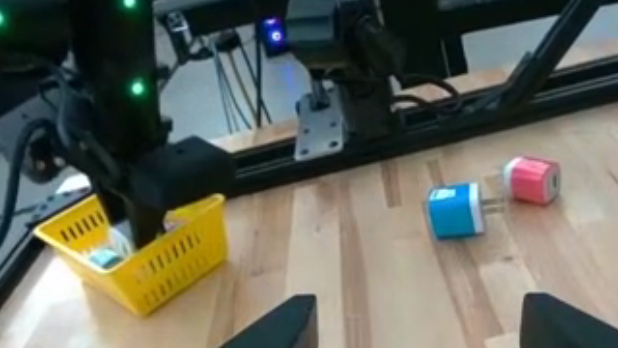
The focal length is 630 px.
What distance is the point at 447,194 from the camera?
17.95 inches

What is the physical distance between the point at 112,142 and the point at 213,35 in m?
0.65

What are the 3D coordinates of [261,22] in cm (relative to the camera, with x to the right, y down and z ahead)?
(-6.8, -22.6, 96.0)

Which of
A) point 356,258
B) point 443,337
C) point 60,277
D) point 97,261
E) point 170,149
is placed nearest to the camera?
point 443,337

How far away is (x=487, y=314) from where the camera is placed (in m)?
0.38

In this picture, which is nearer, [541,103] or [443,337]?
[443,337]

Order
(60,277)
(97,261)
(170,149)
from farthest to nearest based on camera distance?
1. (60,277)
2. (97,261)
3. (170,149)

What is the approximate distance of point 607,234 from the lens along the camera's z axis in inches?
16.19

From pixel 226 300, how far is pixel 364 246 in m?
0.11

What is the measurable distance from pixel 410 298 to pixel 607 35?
532mm

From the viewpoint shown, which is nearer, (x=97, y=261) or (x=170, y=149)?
(x=170, y=149)

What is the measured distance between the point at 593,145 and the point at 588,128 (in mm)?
36

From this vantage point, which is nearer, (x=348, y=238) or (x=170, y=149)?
(x=170, y=149)

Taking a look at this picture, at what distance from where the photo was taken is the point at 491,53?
85.4cm

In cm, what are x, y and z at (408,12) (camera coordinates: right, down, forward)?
(14.0, -22.3, 87.2)

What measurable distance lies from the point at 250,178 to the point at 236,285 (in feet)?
0.52

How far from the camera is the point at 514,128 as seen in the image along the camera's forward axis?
58.8cm

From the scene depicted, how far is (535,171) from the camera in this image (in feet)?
1.50

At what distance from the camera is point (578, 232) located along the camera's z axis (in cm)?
42.3

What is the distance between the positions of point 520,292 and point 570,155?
0.592 feet

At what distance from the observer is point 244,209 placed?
1.985 feet

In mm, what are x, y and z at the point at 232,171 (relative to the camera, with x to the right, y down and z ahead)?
(-52, -1, 448)

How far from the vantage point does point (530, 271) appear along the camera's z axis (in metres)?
0.40
